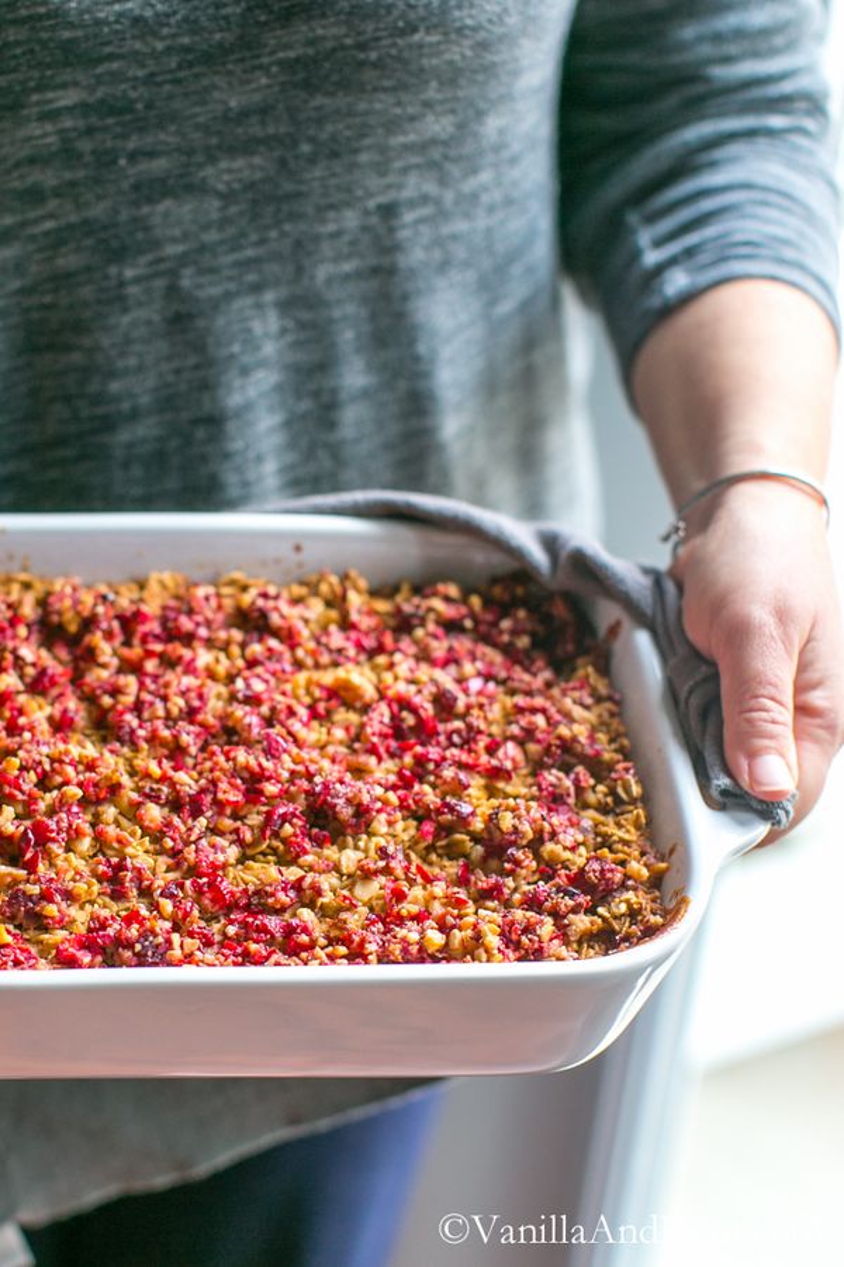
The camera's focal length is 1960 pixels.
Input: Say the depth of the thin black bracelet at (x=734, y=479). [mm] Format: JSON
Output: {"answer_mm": 732}
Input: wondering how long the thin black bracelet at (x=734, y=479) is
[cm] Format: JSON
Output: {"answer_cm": 6.3}
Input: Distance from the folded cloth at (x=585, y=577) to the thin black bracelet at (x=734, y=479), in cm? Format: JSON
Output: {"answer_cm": 6.7}
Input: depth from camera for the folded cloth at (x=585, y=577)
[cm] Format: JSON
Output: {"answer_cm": 74.3}
